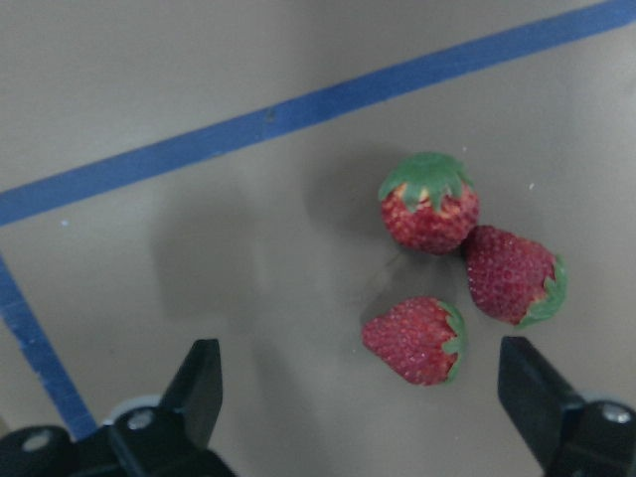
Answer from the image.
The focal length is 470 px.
Which has the lower depth value, the point at <352, 92> or the point at <615, 382>?
Answer:
The point at <352, 92>.
Checking: how far is the point at <214, 238> from my camera right now?
Answer:
The camera is 160 millimeters from the point at <214, 238>.
depth of the point at <169, 298>
Answer:
I'd say 164 millimeters.
